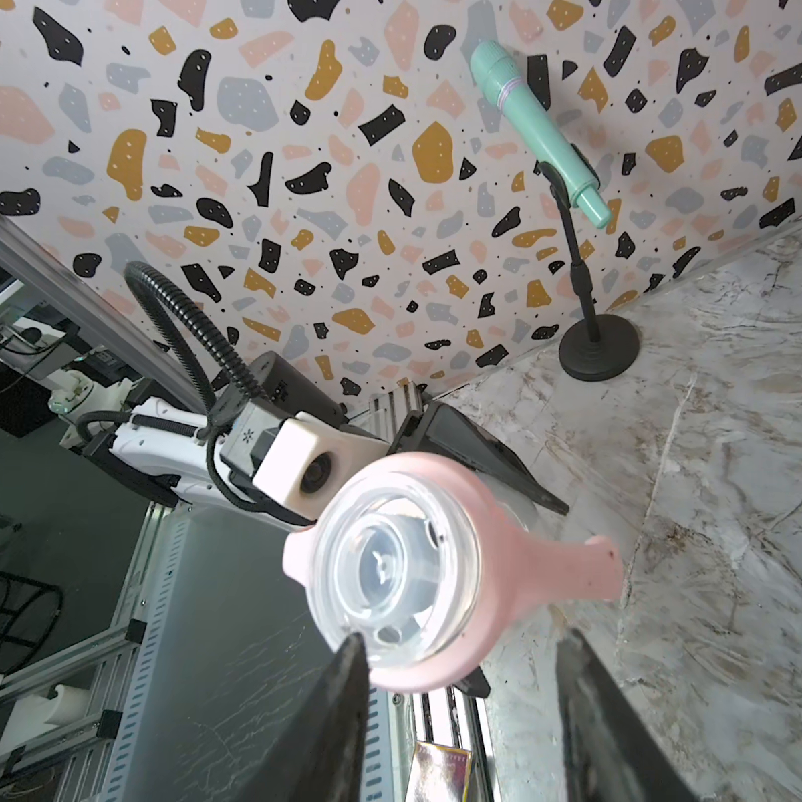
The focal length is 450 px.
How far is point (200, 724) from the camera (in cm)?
56.9
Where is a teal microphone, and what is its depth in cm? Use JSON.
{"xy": [497, 76], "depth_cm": 47.3}
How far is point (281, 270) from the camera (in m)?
0.63
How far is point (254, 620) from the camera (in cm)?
62.7
